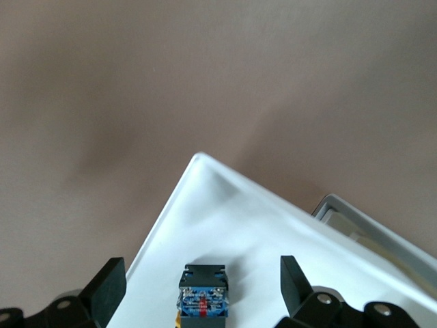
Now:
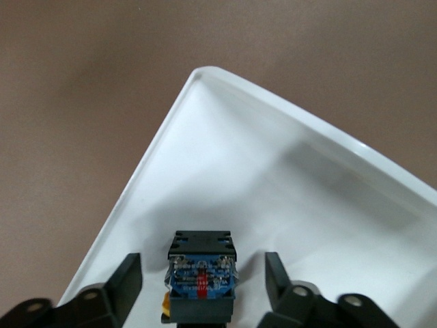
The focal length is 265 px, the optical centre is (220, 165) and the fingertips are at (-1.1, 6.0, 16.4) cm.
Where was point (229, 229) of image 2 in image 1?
[224, 263]
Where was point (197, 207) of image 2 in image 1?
[200, 248]
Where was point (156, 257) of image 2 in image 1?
[170, 288]
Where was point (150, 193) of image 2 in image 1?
[165, 239]
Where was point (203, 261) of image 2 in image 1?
[203, 291]
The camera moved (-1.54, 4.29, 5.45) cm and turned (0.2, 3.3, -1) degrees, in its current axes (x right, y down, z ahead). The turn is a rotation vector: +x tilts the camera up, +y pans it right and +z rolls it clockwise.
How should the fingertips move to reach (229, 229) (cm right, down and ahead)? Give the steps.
In image 1: (224, 263)
Lens distortion: small
Without the rotation = (224, 263) rotated by (-0.2, -3.3, 1) degrees = (207, 264)
Parallax in y = 264 - 229 = 35 px
Pixels from centre = 264 - 165 = 99 px
Depth = (focal length × move down - pixels from centre × move ahead) / parallax = (265 × 4.29 - 99 × 5.45) / 35 = (1136.85 - 539.55) / 35 = 597.3 / 35 = 17.1 cm
Right of the camera = (x - centre x) × depth / focal length = (229 - 220) × 17.1 / 265 = 0.6 cm
Down from the camera = (y - centre y) × depth / focal length = (229 - 165) × 17.1 / 265 = 4.1 cm
Offset = (right, down, depth) - fingertips = (0.6, 4.1, 17.1) - (-1.1, 6.0, 16.4) = (1.7, -1.9, 0.7) cm
Between the fingers? maybe
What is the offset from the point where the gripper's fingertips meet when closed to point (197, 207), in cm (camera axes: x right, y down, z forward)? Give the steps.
In image 1: (200, 248)
Lens distortion: small
Without the rotation = (200, 248) rotated by (-0.2, -3.3, 1) degrees = (183, 249)
Parallax in y = 249 - 207 = 42 px
Pixels from centre = 249 - 165 = 84 px
Depth = (focal length × move down - pixels from centre × move ahead) / parallax = (265 × 4.29 - 84 × 5.45) / 42 = (1136.85 - 457.8) / 42 = 679.05 / 42 = 16.2 cm
Right of the camera = (x - centre x) × depth / focal length = (197 - 220) × 16.2 / 265 = -1.4 cm
Down from the camera = (y - centre y) × depth / focal length = (207 - 165) × 16.2 / 265 = 2.6 cm
Offset = (right, down, depth) - fingertips = (-1.4, 2.6, 16.2) - (-1.1, 6.0, 16.4) = (-0.3, -3.4, -0.2) cm
Between the fingers? no
